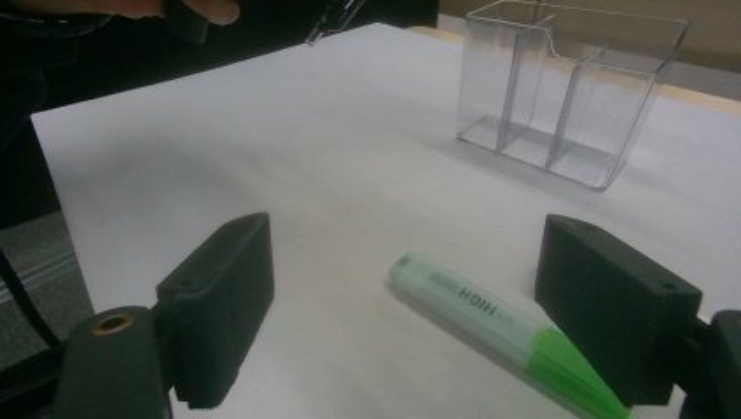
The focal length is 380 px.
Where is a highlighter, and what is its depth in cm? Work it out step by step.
Position in the image: (488, 318)
Endpoints: (500, 356), (529, 314)
Size in pixels = sqrt((529 - 500)^2 + (356 - 314)^2) = 51 px
Real size: about 2.5 cm
Distance = focal length * real size / size in pixels = 380 * 2.5 / 51 = 18.6 cm
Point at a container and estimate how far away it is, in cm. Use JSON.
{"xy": [567, 96], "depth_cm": 25.1}
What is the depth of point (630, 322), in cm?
7.1
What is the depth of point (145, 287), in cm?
22.3
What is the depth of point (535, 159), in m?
0.293
